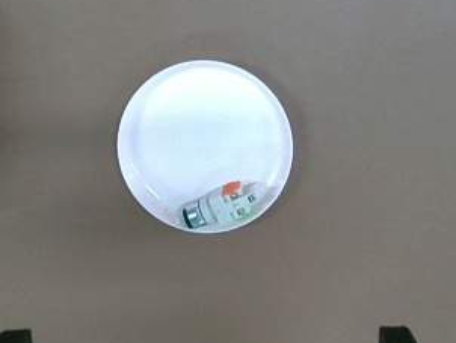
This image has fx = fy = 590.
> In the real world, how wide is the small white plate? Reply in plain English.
That'd be about 18.3 centimetres.
